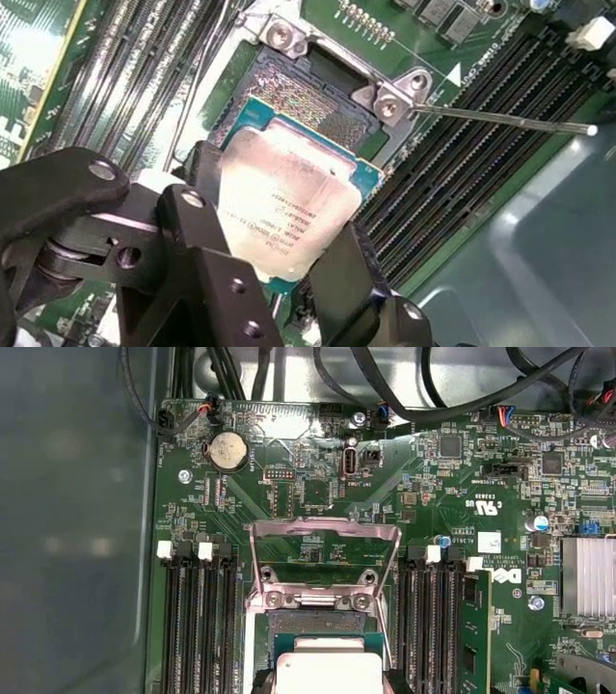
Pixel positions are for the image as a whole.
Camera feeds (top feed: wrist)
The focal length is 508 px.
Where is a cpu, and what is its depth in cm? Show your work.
Position in the image: (287, 201)
Edges: (222, 142), (335, 235)
Apparent size = sqrt((335 - 222)^2 + (235 - 142)^2) = 146 px
Real size: about 4.5 cm
Depth = focal length * real size / apparent size = 508 * 4.5 / 146 = 15.7 cm
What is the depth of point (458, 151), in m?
0.187
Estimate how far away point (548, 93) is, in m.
0.176
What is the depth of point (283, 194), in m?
0.149
